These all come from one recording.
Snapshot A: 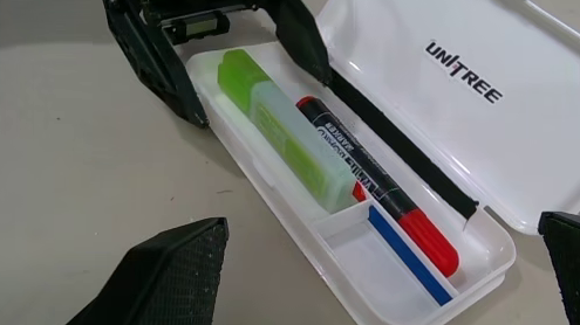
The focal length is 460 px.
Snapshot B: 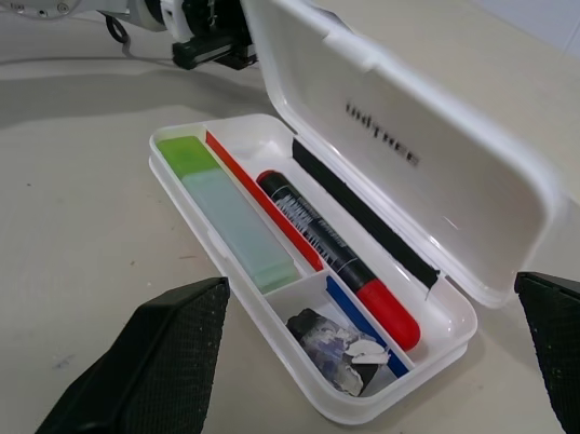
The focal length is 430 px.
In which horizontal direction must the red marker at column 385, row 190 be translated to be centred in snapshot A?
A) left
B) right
A) left
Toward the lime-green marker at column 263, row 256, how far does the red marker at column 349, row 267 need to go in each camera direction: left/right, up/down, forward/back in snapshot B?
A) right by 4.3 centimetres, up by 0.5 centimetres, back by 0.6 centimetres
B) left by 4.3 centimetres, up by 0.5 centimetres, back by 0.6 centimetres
B) left by 4.3 centimetres, up by 0.5 centimetres, back by 0.6 centimetres
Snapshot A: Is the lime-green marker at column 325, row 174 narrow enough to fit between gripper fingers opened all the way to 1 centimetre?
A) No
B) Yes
A) No
